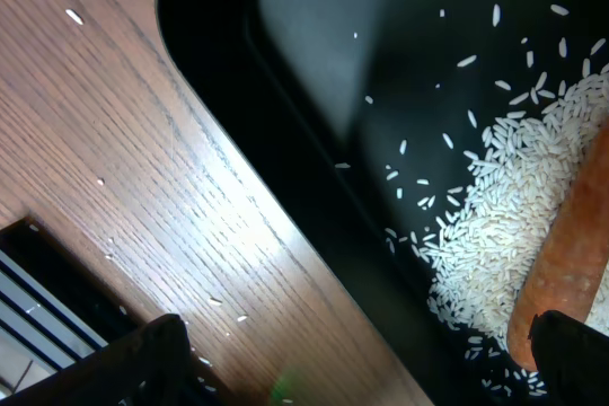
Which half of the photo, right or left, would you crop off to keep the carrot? Left
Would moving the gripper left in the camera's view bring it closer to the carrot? No
